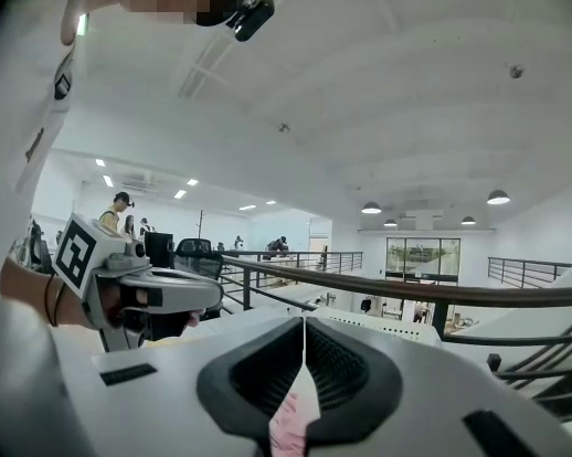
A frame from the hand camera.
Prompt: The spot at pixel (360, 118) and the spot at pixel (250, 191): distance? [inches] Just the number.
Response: 102.8

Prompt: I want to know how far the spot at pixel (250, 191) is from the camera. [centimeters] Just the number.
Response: 337.9

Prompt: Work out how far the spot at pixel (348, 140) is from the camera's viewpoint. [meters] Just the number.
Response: 3.369

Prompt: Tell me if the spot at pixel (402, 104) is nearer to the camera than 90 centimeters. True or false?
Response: false

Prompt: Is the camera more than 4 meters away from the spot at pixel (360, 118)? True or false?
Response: false

